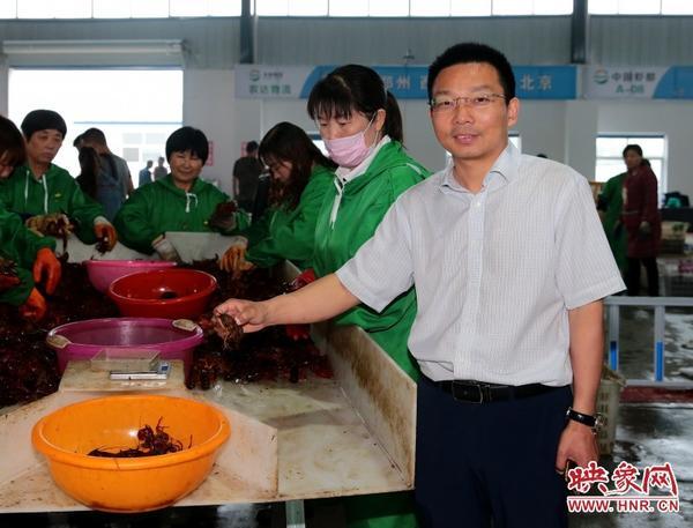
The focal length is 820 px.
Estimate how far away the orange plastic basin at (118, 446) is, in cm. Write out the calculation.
Opposite edges: (30, 437), (229, 437)
True size: about 37.1 cm
Size in pixels = 229 - 30 = 199 px
Depth = focal length * true size / size in pixels = 820 * 37.1 / 199 = 152.9 cm
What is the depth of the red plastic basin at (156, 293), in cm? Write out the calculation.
Opposite edges: (109, 287), (213, 294)
True size: about 37.0 cm
Size in pixels = sqrt((213 - 109)^2 + (294 - 287)^2) = 104 px
Depth = focal length * true size / size in pixels = 820 * 37.0 / 104 = 291.7 cm
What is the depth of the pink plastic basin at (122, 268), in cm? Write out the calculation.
Opposite edges: (85, 264), (175, 264)
True size: about 35.3 cm
Size in pixels = 175 - 85 = 90 px
Depth = focal length * true size / size in pixels = 820 * 35.3 / 90 = 321.6 cm
